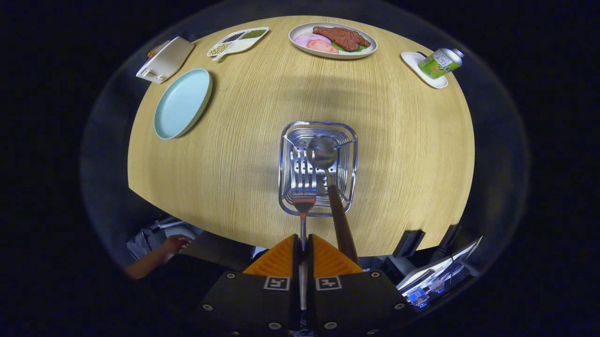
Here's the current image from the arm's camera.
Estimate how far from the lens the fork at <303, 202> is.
About 15.0 centimeters.

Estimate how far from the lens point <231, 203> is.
About 27.5 centimeters.

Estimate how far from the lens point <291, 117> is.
About 24.1 centimeters.

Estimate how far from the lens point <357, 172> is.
About 24.3 centimeters.

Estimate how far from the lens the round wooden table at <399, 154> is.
About 23.3 centimeters.

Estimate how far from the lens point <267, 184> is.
About 25.9 centimeters.

